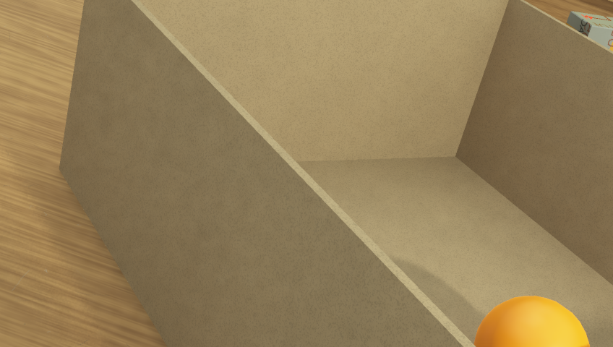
How far into the scene is point [277, 123], counting from the camera? Answer in a sentence.
Answer:
I'd estimate 85.2cm.
How far into the scene is point [83, 143], counting from the camera? Answer in a sentence.
Answer:
I'd estimate 72.7cm.
How far into the scene is point [496, 285], counting from the camera? Answer in a sentence.
Answer:
I'd estimate 77.3cm.
How far into the scene is point [377, 301], counting from the camera? Answer in a sentence.
Answer:
I'd estimate 42.7cm.
How far into the scene is point [502, 32], counting from the camera? Answer in a sentence.
Answer:
I'd estimate 91.9cm.
How far into the scene is point [479, 275], counting from the camera? Answer in a sentence.
Answer:
I'd estimate 78.2cm.
